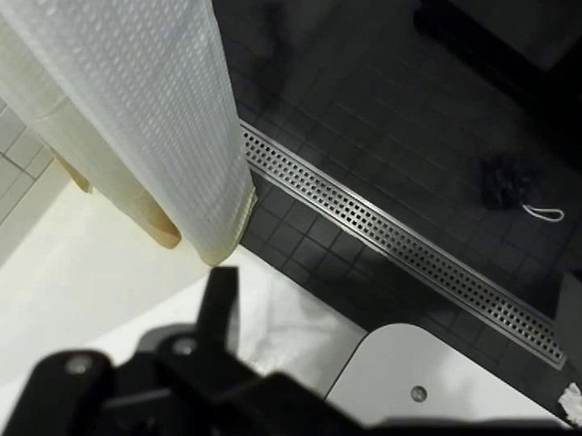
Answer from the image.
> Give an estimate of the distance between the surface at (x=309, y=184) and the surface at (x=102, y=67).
~79.1 cm
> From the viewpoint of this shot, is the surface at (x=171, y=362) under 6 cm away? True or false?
false
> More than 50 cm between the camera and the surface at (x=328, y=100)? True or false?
true
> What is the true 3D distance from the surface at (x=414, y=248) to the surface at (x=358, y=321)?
~17.5 cm
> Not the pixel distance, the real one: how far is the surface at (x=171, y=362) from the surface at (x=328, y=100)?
~112.4 cm
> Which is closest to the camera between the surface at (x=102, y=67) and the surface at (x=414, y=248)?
the surface at (x=102, y=67)
